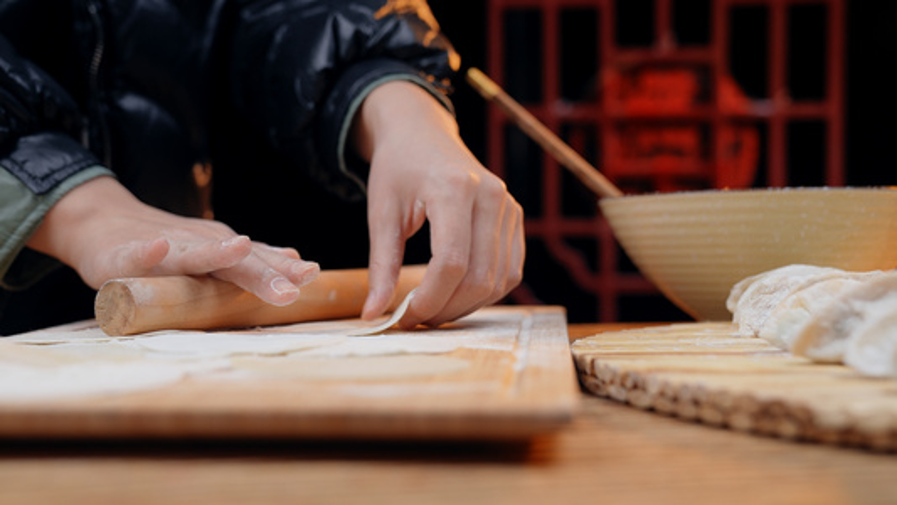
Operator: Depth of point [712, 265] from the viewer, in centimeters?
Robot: ~80.1 cm
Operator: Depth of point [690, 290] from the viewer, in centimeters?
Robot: ~81.8 cm
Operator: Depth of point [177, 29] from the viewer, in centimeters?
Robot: ~99.3 cm
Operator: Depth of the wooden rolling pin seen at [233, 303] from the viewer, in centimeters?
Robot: ~74.3 cm
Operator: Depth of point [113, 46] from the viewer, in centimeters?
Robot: ~95.5 cm
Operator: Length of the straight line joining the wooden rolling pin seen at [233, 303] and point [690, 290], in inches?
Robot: ~12.4 in
